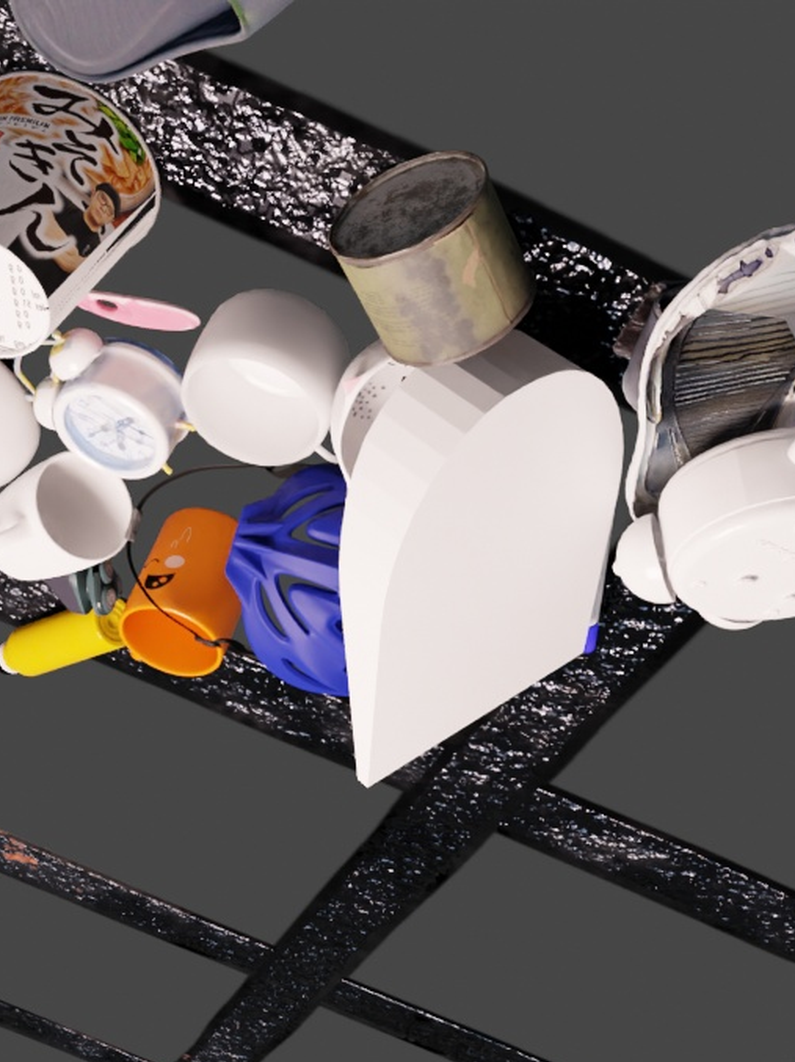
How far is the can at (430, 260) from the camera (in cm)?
76.0
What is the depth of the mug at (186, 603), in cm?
105.0
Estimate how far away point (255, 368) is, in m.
0.844
